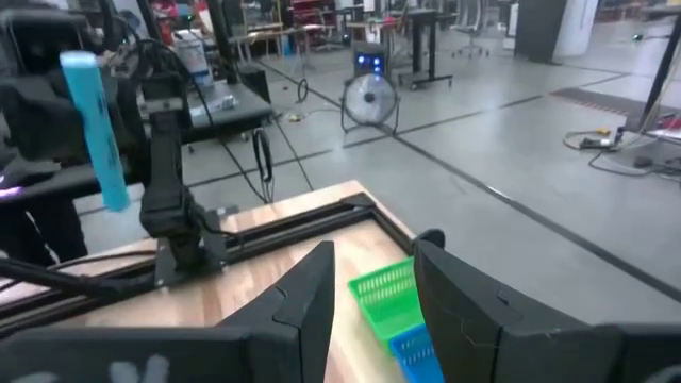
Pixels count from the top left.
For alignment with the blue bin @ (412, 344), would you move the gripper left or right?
right
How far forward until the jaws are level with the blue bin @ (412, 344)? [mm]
240
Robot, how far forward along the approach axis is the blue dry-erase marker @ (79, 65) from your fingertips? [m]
0.157
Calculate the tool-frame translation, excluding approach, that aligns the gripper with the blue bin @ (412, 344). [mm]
right 76 / down 271
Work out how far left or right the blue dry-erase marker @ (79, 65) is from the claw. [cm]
left 19.3
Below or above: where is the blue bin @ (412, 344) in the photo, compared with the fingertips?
below
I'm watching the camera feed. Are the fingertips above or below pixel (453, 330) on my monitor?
above
